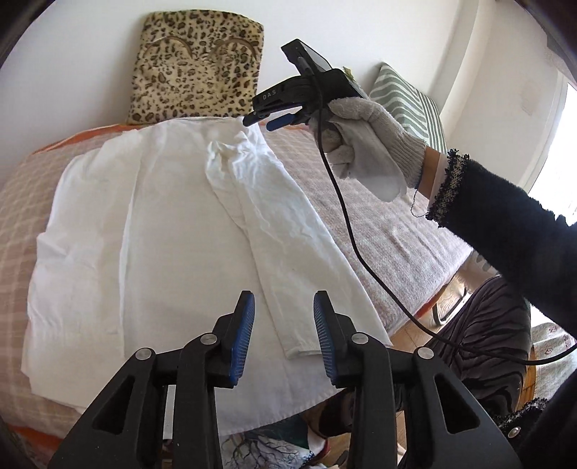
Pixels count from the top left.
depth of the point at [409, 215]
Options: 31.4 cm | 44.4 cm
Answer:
44.4 cm
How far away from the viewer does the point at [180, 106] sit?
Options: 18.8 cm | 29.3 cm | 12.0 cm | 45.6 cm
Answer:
45.6 cm
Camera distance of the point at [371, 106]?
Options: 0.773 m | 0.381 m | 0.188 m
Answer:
0.188 m
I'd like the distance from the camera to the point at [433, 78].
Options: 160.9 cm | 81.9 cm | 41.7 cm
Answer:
81.9 cm
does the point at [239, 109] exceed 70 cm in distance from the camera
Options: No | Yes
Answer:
No
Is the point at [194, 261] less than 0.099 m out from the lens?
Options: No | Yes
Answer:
No
